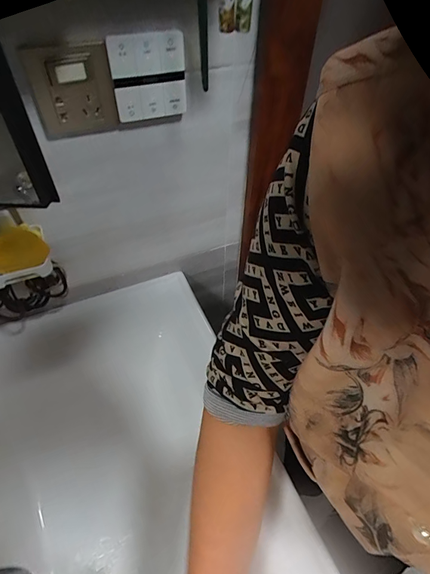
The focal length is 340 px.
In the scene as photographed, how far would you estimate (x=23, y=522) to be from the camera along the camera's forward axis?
49.0 centimetres

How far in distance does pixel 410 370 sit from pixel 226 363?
0.493ft

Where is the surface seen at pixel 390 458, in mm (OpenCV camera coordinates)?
(104, 102, 203)

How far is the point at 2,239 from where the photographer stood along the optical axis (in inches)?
16.02

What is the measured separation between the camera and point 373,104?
170 mm

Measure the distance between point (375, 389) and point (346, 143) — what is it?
0.15 m

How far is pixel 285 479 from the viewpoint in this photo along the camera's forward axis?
416 mm

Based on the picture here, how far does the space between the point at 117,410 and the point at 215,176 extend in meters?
0.42

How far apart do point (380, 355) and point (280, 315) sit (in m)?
0.07

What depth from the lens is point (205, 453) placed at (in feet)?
1.07

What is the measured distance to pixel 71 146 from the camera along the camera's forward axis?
1.344 ft

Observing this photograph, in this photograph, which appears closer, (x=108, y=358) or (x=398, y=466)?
(x=398, y=466)

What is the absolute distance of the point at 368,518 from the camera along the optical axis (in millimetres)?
263

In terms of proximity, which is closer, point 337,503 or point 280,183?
point 280,183

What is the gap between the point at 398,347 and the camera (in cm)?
20.2

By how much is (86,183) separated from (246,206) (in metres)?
0.26

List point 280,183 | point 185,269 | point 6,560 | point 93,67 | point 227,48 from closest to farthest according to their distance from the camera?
point 280,183 → point 93,67 → point 227,48 → point 6,560 → point 185,269

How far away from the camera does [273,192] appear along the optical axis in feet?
0.76

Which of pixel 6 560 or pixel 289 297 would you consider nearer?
pixel 289 297

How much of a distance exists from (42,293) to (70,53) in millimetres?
323

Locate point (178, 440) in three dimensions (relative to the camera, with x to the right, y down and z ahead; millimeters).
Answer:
(-63, 268, 596)

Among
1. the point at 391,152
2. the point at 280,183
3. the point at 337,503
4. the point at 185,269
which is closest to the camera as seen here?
the point at 391,152

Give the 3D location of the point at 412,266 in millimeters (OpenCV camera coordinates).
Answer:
(108, -11, 186)
